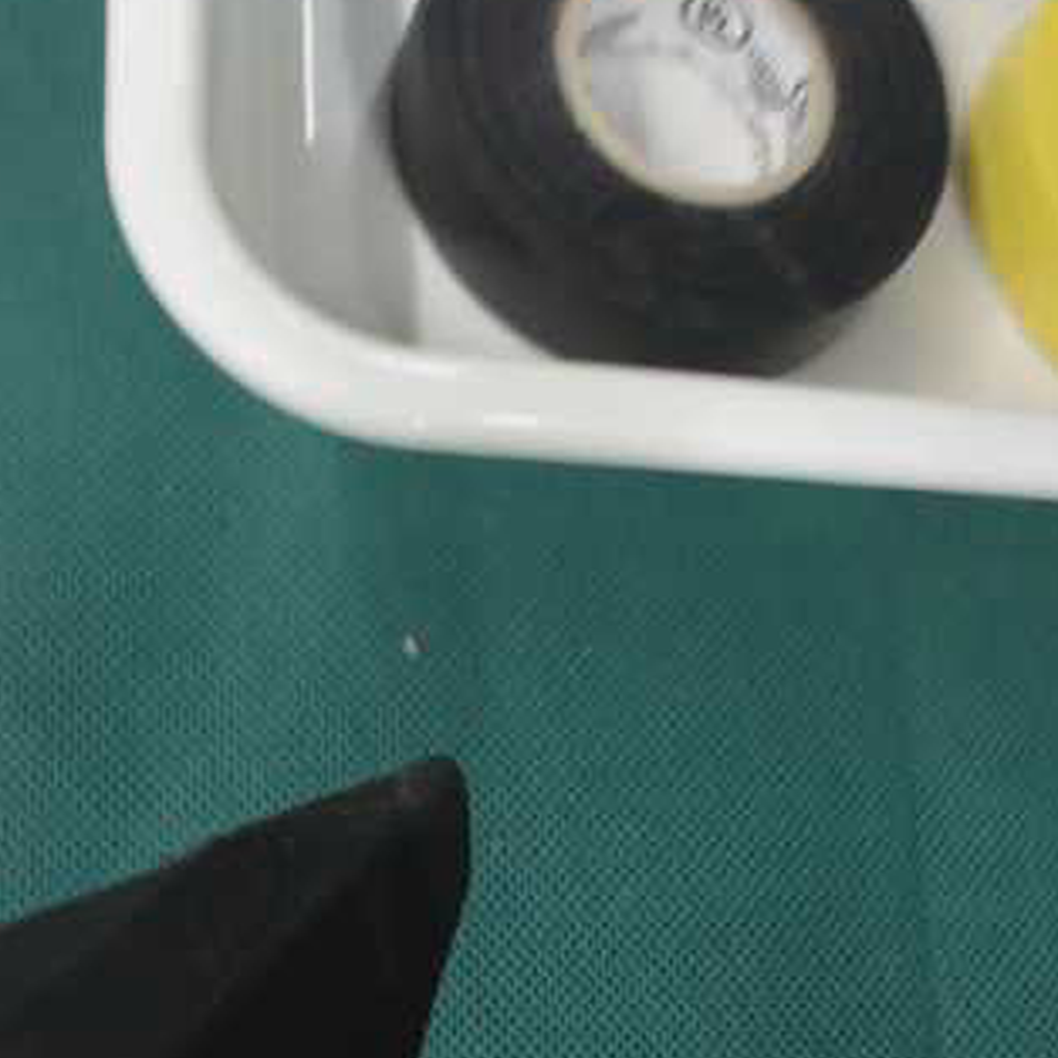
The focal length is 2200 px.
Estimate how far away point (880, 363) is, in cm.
29.8
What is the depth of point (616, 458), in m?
0.234
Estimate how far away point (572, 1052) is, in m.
0.256
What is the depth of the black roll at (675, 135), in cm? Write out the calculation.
Actual span ≈ 7.3 cm
Opposite edges: (387, 135), (951, 135)
Span in the image = 951 − 387 = 564 px
Depth = focal length × actual span ÷ span in the image = 2200 × 7.3 ÷ 564 = 28.5 cm
